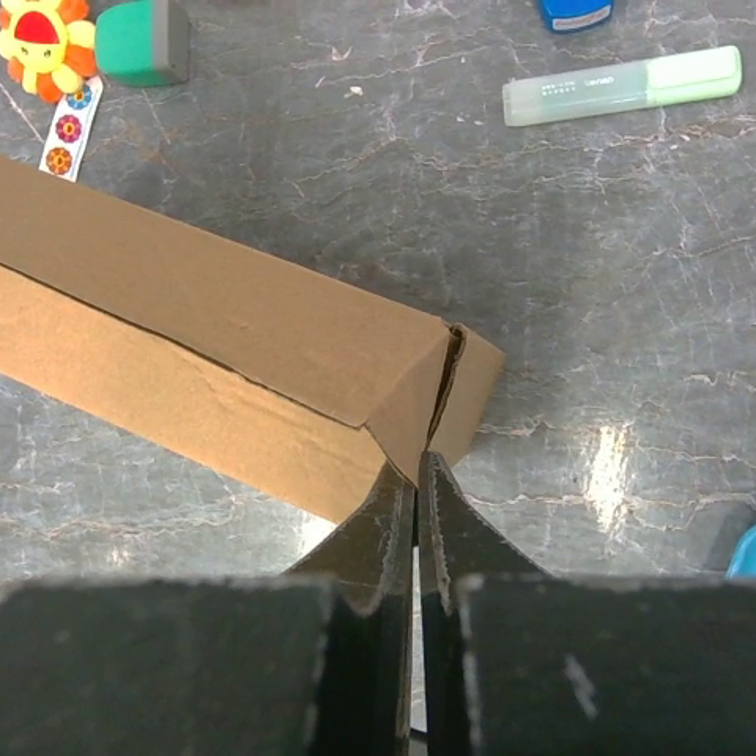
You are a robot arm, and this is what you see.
the box at <295, 381> distance from fingertips	0.036 m.
L/R of the green highlighter at <704, 74> w.r.t. gripper	Right.
fingertips → the flower toy at <46, 35>	0.395 m.
the green highlighter at <704, 74> distance from viewpoint	0.300 m.
